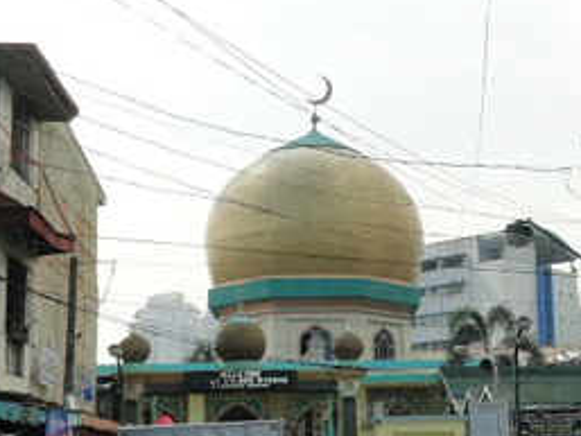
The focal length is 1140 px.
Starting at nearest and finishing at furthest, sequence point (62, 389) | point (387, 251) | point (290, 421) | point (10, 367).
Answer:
1. point (10, 367)
2. point (62, 389)
3. point (290, 421)
4. point (387, 251)

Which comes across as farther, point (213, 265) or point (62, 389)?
point (213, 265)

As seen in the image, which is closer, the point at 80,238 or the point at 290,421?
the point at 80,238

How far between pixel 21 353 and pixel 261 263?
24588mm

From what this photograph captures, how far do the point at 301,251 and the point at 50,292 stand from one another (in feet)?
67.2

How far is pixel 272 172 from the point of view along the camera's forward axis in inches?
1934

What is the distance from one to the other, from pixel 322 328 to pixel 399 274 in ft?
13.8

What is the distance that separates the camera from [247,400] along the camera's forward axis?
4020 cm

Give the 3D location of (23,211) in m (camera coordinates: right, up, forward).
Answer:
(-5.08, 0.12, 21.88)

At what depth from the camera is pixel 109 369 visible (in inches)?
1685

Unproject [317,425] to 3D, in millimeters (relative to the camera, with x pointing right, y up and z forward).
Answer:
(959, -7385, 40101)

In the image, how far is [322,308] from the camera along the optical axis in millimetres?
47183

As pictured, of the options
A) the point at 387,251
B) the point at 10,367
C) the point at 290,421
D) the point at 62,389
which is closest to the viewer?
the point at 10,367

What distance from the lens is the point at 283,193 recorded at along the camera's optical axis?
4829cm

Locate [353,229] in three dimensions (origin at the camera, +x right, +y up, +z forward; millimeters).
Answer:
(2634, -490, 47586)

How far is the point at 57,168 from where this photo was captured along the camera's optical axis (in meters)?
27.4

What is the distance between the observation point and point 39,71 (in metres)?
23.2

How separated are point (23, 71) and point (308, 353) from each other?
25984mm

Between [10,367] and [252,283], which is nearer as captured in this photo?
[10,367]

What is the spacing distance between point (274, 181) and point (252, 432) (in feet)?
87.1

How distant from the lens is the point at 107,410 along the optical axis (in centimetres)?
4433

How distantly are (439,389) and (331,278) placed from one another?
7608 millimetres

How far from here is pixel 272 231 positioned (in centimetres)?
4790
